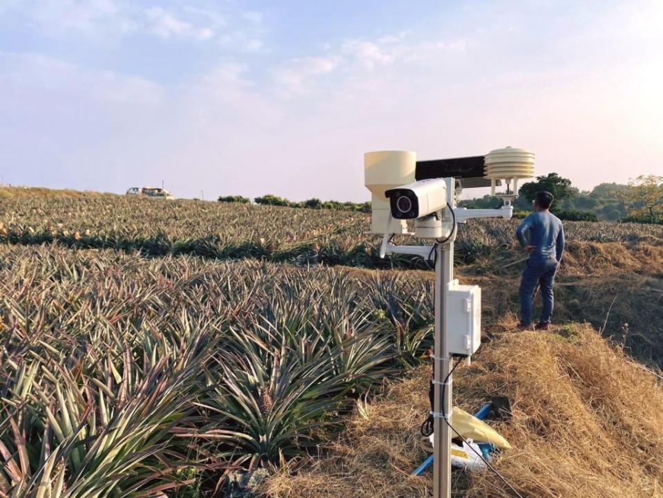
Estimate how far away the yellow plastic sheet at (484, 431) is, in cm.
250.4
